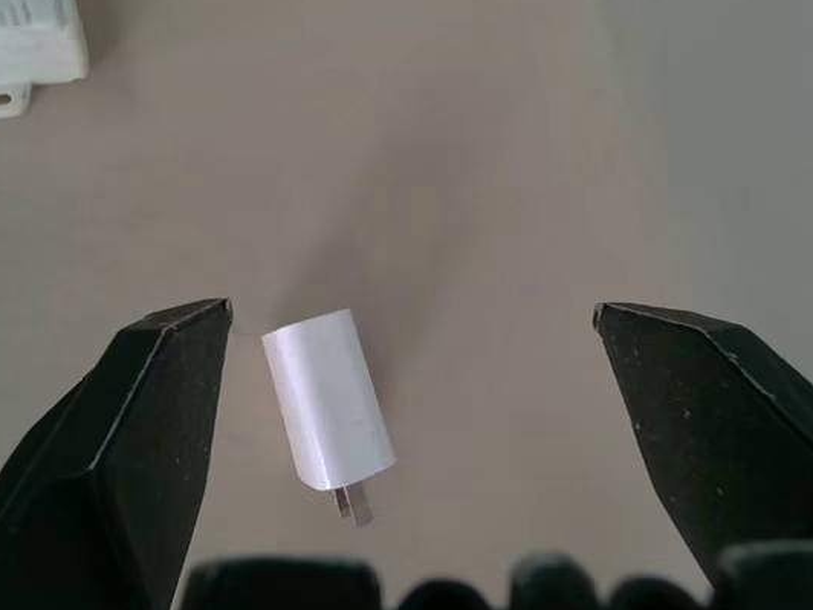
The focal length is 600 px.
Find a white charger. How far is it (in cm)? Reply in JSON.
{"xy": [330, 396], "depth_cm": 18.8}
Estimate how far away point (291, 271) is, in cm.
22.0
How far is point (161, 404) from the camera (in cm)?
7.2
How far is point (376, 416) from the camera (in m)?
0.19
